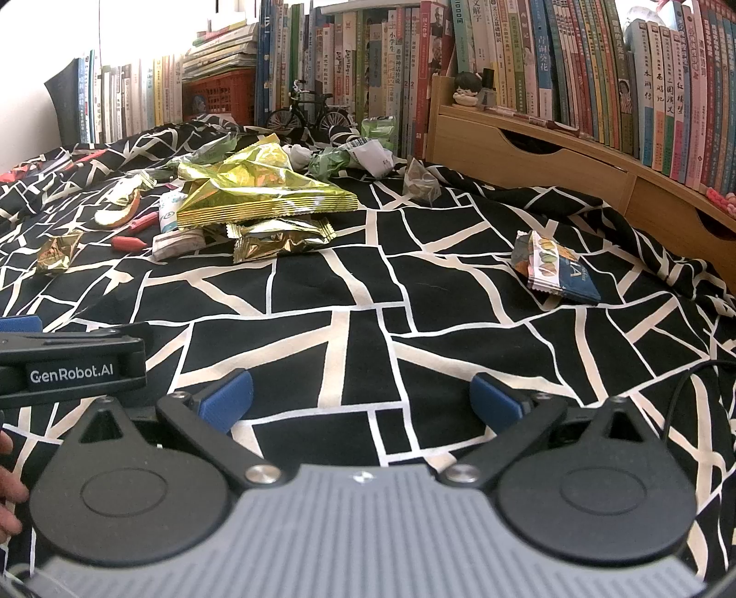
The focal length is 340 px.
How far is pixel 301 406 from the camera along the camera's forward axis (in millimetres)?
143

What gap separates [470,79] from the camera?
1.154 feet

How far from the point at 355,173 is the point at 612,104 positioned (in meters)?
0.336

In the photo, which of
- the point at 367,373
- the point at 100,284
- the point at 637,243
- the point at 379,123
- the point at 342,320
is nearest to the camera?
the point at 367,373

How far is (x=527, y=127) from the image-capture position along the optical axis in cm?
32.2

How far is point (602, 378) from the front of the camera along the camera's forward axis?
0.155 m

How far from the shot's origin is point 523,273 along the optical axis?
0.223 m

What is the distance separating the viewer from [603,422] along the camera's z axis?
2.52 inches

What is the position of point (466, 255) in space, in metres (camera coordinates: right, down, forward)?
(0.079, -0.029, 0.253)

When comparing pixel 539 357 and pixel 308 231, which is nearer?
pixel 539 357

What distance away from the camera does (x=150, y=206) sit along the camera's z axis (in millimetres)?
324

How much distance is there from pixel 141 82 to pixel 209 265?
0.632 meters

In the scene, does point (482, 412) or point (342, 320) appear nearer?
point (482, 412)

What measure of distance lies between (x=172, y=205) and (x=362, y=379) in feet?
0.851

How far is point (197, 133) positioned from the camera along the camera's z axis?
527mm

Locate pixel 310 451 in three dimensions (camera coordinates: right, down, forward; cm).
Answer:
(-2.1, 6.4, 12.6)

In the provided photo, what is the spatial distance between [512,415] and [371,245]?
0.180 meters

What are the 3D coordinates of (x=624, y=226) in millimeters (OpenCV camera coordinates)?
(250, -64, 253)

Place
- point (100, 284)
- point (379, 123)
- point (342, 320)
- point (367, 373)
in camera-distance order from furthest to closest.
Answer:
point (379, 123)
point (100, 284)
point (342, 320)
point (367, 373)

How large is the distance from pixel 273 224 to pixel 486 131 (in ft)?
0.910

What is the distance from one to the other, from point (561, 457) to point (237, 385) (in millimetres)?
106

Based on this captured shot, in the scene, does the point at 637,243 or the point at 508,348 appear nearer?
the point at 508,348

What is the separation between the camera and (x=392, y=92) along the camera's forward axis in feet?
1.448
